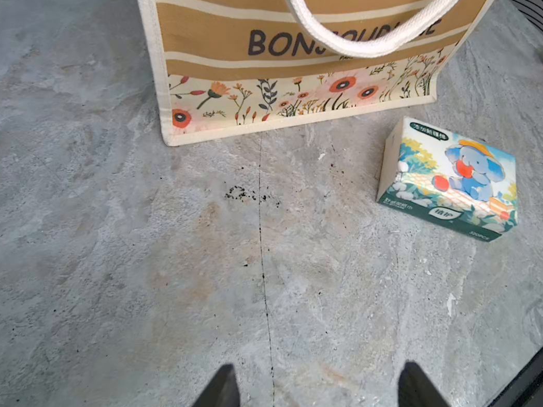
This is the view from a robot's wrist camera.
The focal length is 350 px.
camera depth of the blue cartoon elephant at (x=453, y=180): 34.4 centimeters
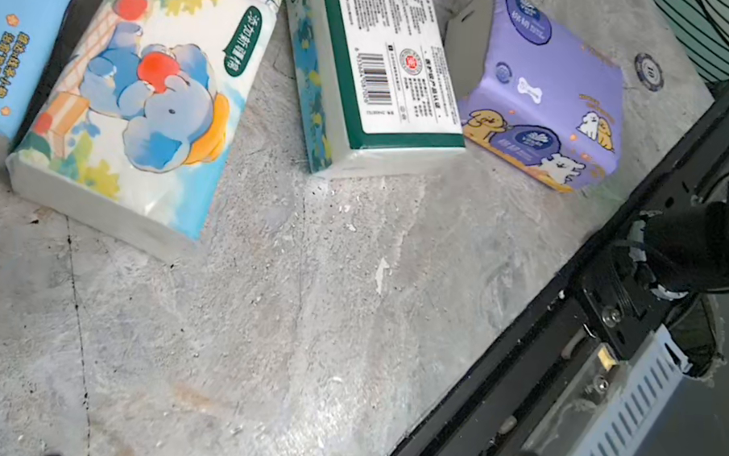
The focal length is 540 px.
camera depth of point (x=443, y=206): 41.7 centimeters
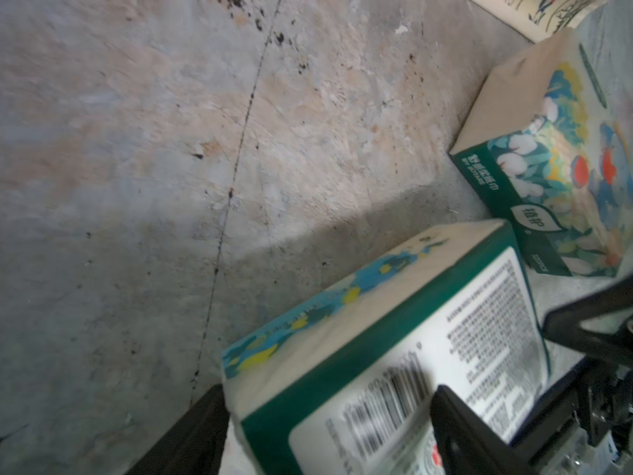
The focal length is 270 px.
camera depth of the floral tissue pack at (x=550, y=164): 14.9 centimeters
